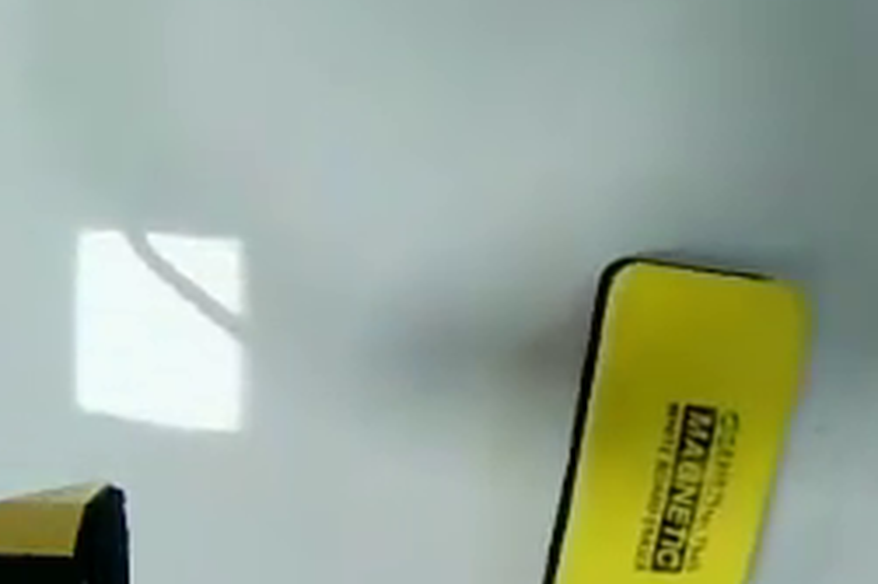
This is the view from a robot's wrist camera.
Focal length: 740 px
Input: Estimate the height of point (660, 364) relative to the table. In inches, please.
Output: 1.0 in
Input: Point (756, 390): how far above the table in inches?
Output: 1.0 in
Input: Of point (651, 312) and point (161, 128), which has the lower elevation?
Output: point (161, 128)
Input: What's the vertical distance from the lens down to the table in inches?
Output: 7.6 in
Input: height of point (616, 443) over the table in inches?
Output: 1.0 in
